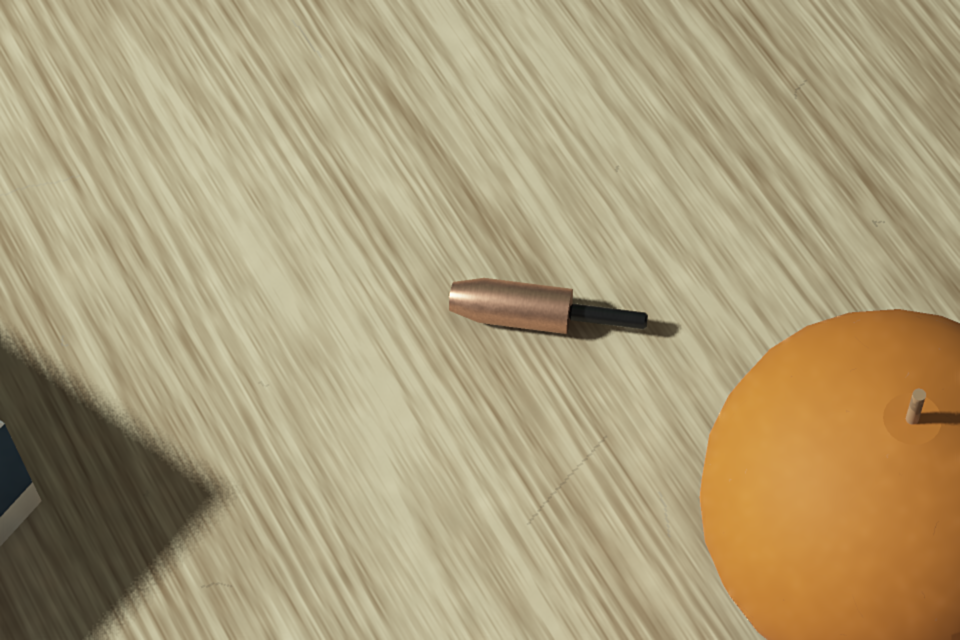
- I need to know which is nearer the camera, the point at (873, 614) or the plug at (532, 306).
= point at (873, 614)
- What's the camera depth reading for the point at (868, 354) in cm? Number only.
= 45.2
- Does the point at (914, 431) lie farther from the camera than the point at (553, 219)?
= no
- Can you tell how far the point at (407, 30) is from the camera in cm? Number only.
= 57.8
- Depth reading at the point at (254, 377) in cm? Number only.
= 53.2
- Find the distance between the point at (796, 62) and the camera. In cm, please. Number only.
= 57.0
